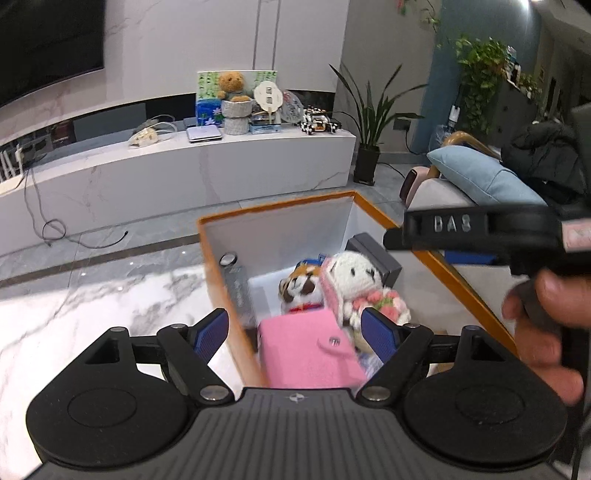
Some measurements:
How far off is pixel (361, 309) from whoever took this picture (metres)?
0.258 metres.

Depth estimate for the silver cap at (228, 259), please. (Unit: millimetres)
334 millimetres.

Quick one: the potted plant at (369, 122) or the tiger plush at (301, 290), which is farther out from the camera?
The potted plant.

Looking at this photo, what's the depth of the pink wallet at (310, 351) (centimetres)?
21.4 centimetres.

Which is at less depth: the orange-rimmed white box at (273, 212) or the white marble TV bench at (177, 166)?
The orange-rimmed white box.

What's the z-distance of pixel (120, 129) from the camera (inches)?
41.6 inches.

